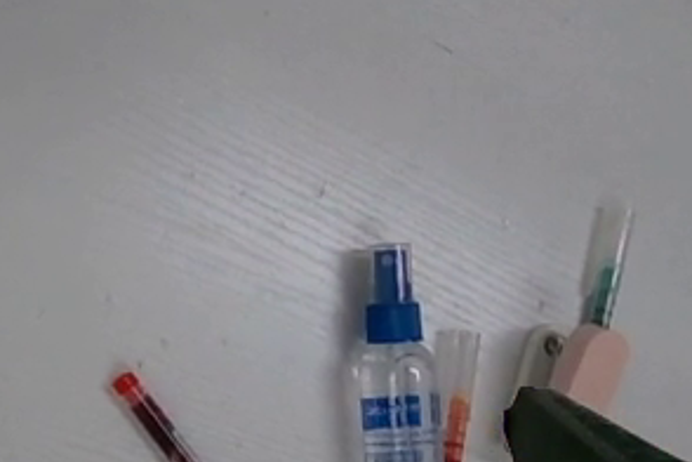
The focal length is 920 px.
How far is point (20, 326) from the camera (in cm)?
34.4
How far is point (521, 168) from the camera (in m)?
0.415
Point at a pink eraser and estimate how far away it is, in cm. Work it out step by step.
Location: (596, 352)
Opposite edges: (562, 349), (619, 378)
Size in the image = sqrt((619 - 562)^2 + (378 - 349)^2) = 64 px
Physical size: about 2.6 cm
Depth = focal length * physical size / size in the image = 920 * 2.6 / 64 = 37.4 cm
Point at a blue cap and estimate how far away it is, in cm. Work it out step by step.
Location: (391, 321)
Opposite edges: (394, 246), (394, 342)
Size in the image = 342 - 246 = 96 px
Physical size: about 3.9 cm
Depth = focal length * physical size / size in the image = 920 * 3.9 / 96 = 37.4 cm
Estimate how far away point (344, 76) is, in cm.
38.9
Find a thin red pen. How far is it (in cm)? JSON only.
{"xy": [130, 387], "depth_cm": 35.0}
